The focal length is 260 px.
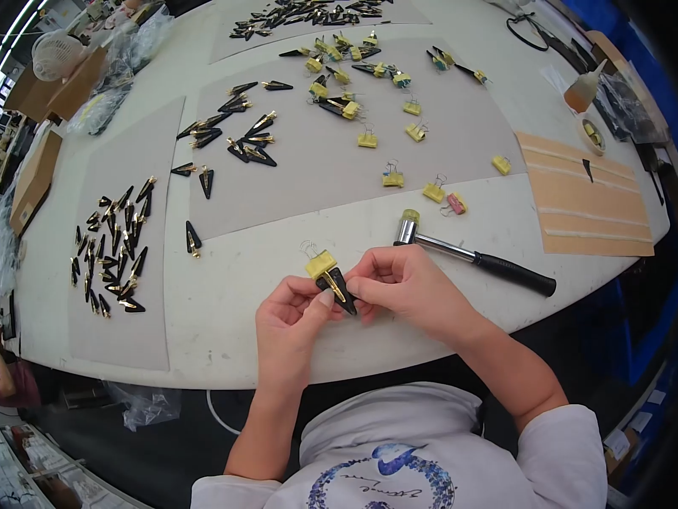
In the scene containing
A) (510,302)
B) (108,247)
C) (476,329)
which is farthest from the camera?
(108,247)

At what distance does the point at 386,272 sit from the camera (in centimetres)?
26.7

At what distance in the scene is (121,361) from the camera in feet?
0.957

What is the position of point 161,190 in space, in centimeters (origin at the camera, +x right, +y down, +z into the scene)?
(-30.4, -11.3, 36.8)

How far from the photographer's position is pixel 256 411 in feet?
0.762

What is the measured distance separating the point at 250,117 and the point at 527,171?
0.461 metres

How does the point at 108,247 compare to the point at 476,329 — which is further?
the point at 108,247

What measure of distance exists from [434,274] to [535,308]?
0.199 meters

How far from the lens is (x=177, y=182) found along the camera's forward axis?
1.203 feet

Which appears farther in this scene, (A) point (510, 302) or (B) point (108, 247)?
(B) point (108, 247)

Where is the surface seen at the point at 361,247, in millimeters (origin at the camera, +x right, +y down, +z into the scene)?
(26, -9, 311)

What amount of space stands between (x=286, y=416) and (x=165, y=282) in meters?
0.259

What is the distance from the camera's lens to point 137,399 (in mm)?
376

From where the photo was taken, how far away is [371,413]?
335 mm

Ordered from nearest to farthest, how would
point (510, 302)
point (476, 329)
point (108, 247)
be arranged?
point (476, 329), point (510, 302), point (108, 247)

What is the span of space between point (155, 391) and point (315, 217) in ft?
1.669

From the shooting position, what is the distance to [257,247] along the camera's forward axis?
0.325 meters

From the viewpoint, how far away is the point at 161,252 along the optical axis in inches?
13.28

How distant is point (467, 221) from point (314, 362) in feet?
0.844

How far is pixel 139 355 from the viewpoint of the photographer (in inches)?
11.73

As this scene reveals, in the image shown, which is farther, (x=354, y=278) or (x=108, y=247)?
(x=108, y=247)

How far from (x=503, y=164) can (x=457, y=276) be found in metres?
0.188

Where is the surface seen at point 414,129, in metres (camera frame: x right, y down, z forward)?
(0.114, -0.180, 0.340)
